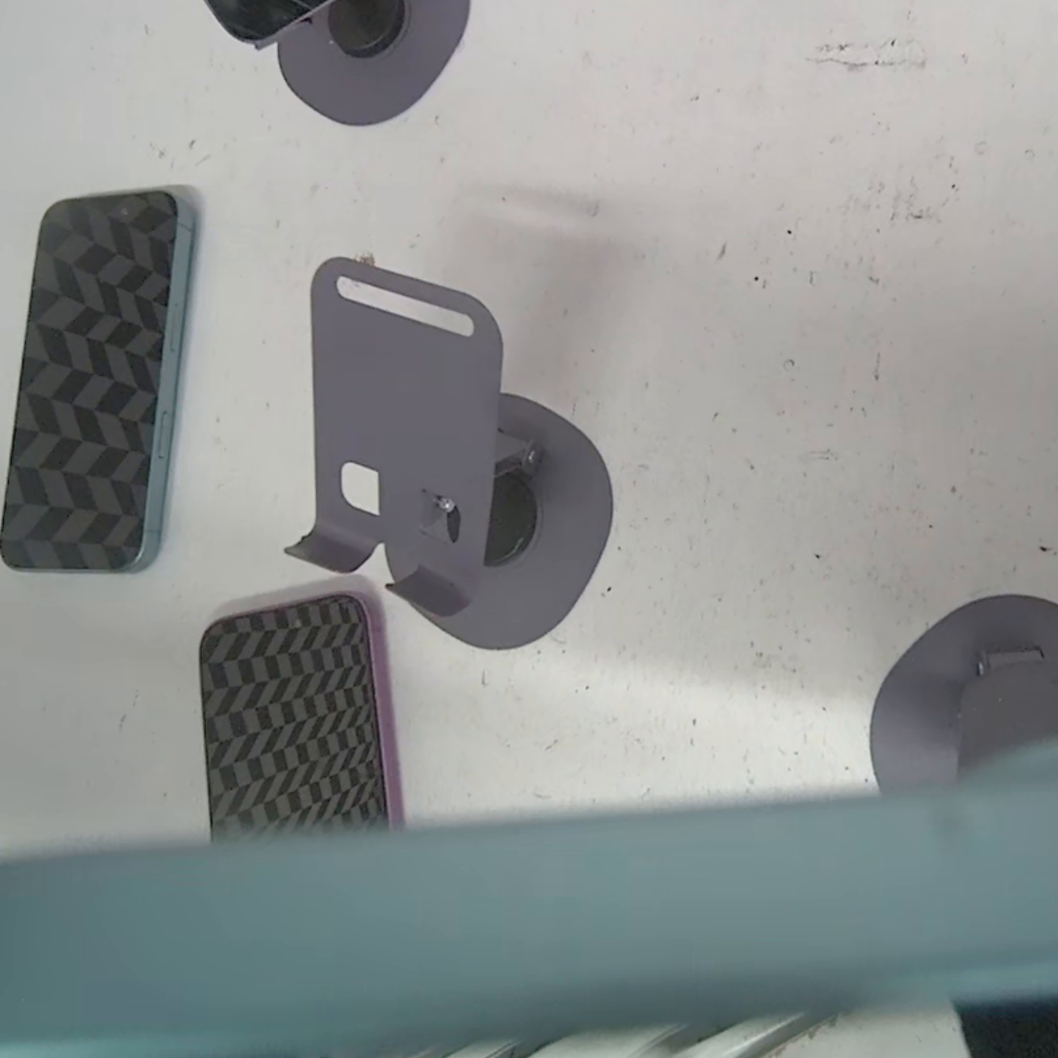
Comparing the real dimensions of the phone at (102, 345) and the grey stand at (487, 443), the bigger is the phone.
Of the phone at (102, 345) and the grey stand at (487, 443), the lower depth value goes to the grey stand.
